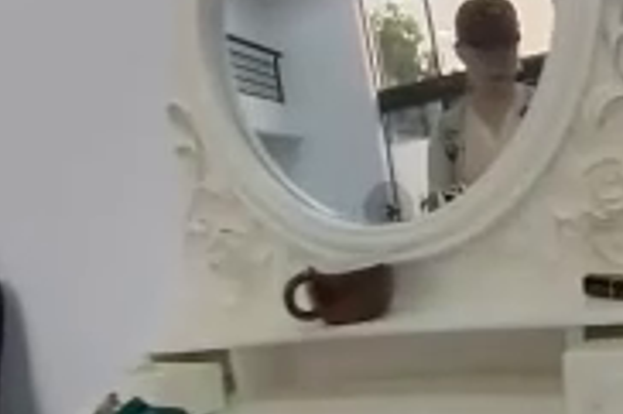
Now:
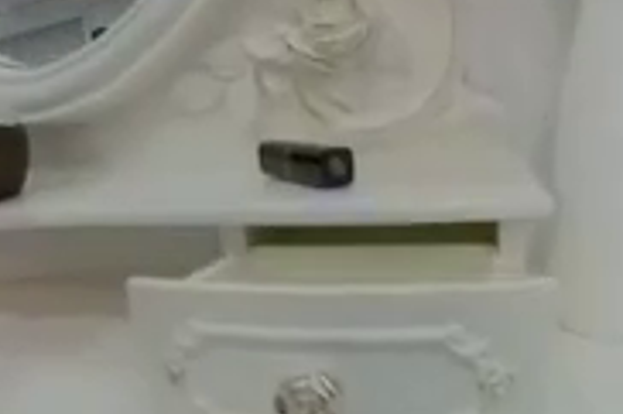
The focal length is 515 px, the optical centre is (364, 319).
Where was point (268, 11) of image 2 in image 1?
[563, 189]
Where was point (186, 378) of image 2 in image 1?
[605, 406]
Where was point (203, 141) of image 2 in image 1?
[522, 272]
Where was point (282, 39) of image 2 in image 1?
[580, 208]
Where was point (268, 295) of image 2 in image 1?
out of view
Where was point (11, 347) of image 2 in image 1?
out of view
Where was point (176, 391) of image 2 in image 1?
out of view
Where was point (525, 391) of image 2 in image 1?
out of view
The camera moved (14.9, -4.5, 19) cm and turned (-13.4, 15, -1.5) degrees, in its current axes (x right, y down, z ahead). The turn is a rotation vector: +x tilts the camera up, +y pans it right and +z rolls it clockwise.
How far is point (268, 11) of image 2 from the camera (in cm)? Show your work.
In image 1: (563, 189)
Lens distortion: too large to triangulate
Estimated depth ≈ 32.5 cm
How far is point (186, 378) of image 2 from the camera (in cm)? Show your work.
In image 1: (605, 406)
Lens distortion: too large to triangulate
Estimated depth ≈ 20.3 cm
